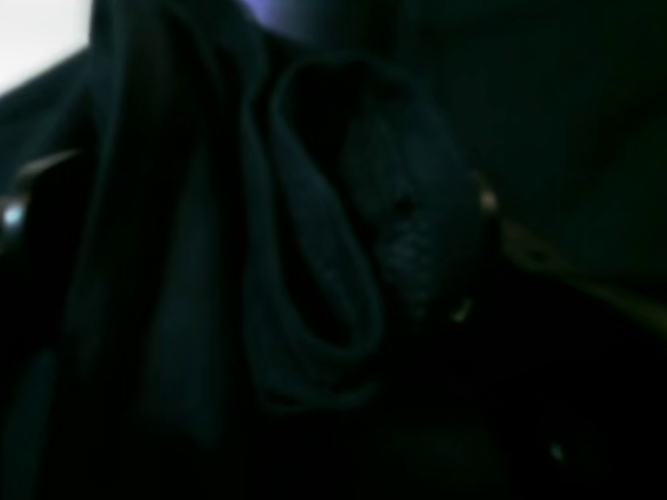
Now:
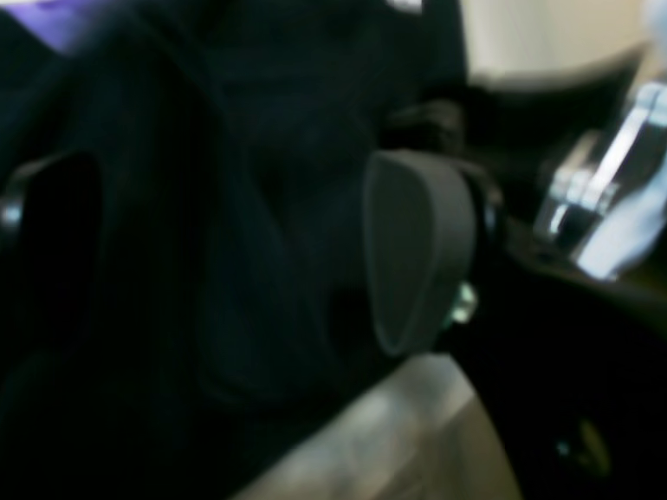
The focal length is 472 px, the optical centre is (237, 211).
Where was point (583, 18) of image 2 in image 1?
out of view
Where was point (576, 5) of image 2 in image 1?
out of view
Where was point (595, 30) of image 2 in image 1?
out of view
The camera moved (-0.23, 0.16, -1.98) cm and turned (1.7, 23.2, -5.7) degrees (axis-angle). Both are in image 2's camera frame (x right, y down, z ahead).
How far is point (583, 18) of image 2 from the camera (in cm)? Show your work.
Match in image 1: out of view, so can't triangulate
Depth by eye ≈ 39.3 cm
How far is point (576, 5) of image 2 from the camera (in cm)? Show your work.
Match in image 1: out of view, so can't triangulate
Depth by eye ≈ 39.2 cm
